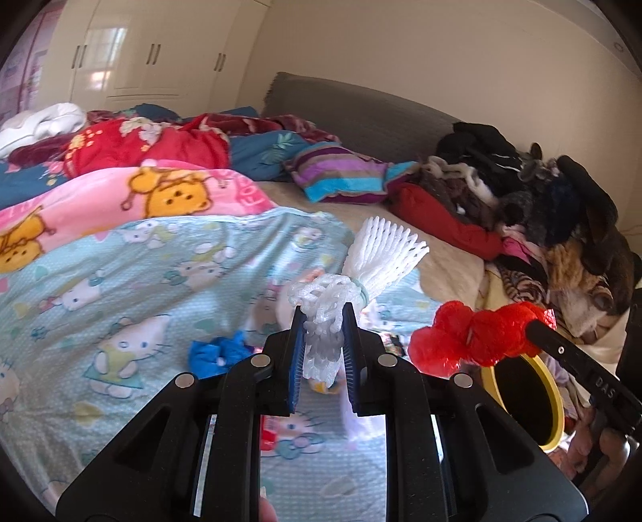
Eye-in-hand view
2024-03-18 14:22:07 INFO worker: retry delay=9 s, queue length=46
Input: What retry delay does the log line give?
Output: 9 s
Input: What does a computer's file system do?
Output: It organises how files are stored and found on a drive.
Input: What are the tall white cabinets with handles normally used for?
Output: Storing clothes and belongings
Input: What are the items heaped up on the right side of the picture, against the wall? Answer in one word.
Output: Clothes
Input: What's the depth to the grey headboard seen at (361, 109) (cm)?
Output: Maybe 151cm.
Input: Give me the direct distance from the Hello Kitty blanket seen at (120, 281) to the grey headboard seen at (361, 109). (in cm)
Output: Best guess: 174cm.
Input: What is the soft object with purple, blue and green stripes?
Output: It is a striped pillow.
